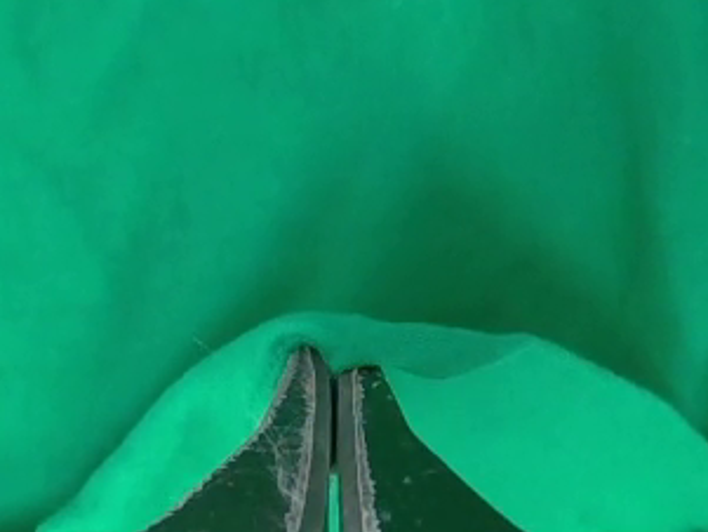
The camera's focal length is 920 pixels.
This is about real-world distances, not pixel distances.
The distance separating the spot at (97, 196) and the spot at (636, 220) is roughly 0.14 meters.
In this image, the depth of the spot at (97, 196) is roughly 0.25 meters.
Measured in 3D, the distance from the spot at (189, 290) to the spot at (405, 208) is 0.06 meters.
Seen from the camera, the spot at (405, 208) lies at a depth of 0.24 meters.
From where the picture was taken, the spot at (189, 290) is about 0.25 meters away.
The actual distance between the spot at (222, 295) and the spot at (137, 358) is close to 0.03 meters.
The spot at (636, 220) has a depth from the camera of 0.24 meters.
